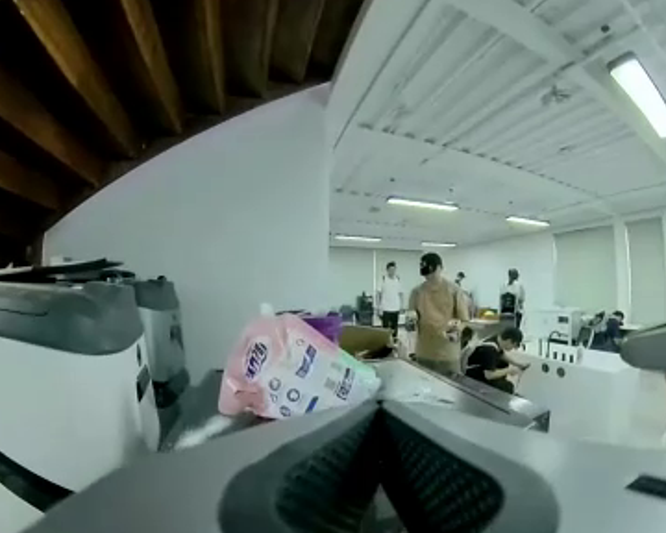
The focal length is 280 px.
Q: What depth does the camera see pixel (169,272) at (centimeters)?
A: 144 centimetres
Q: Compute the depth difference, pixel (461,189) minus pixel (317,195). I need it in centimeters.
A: 188 centimetres
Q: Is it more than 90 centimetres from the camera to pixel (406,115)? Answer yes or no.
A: Yes
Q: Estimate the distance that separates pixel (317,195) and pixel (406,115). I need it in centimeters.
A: 123 centimetres
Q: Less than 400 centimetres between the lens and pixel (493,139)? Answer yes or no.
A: Yes
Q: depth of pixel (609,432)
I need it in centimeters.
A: 157 centimetres
